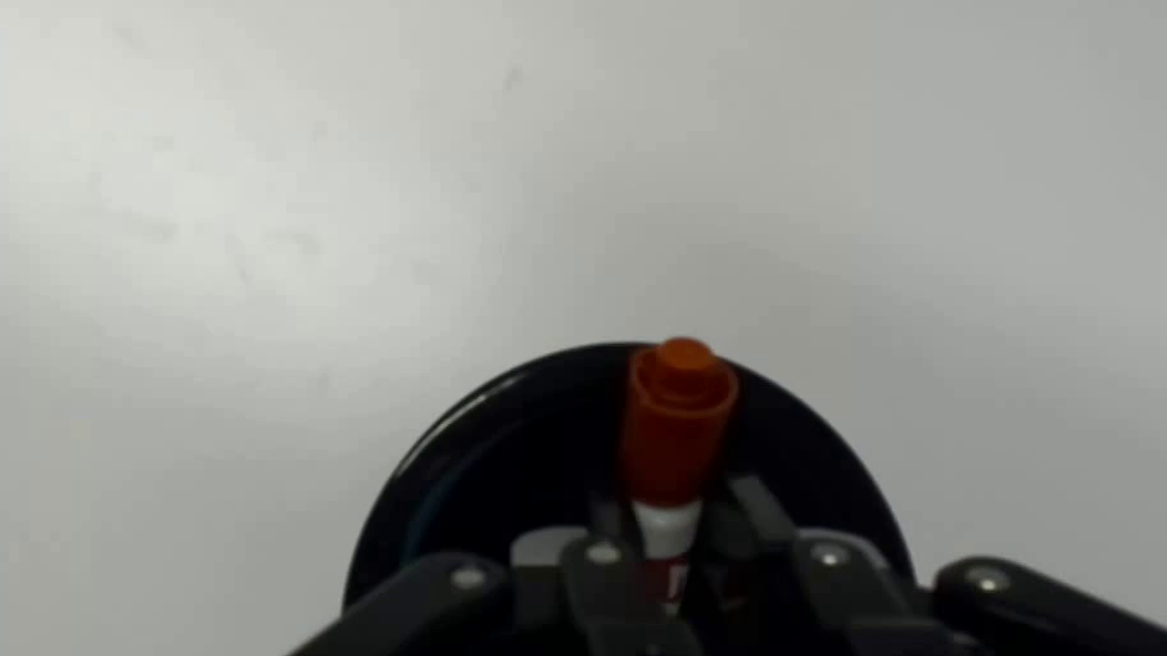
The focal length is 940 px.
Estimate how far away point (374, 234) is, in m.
0.26
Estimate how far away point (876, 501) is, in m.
0.18
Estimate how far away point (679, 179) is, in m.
0.28
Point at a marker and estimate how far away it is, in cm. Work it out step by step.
Pixel: (683, 384)
Edges: (620, 456), (706, 480)
Span in the image = √((706 − 620)² + (480 − 456)²) = 89 px
Real span ≈ 1.5 cm
Distance = focal length × real span ÷ span in the image = 940 × 1.5 ÷ 89 = 15.8 cm
